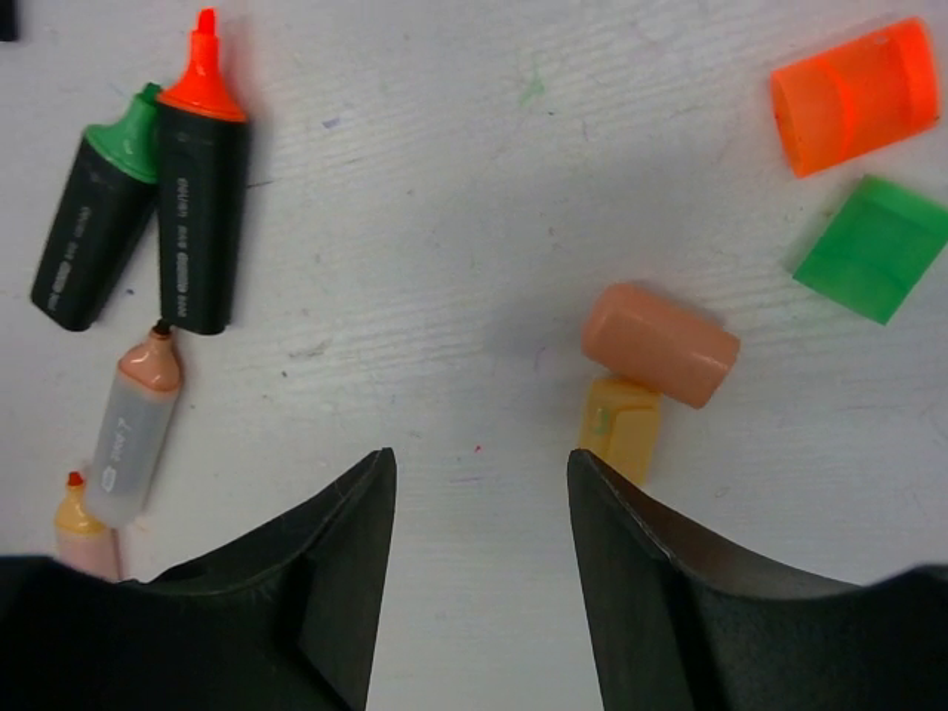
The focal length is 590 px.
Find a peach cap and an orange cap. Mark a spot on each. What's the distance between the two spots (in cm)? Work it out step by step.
Peach cap: at (656, 344), depth ≈ 16.1 cm
Orange cap: at (864, 95), depth ≈ 13.3 cm
Offset in the image plane ≈ 7.0 cm
Depth offset = 16.1 - 13.3 = 2.8 cm
Total distance = √(offset in the image plane² + depth offset²) = √(7.0² + 2.8²) = 7.5 cm
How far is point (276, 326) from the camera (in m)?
0.205
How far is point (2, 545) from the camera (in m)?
0.284
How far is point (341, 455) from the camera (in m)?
0.218
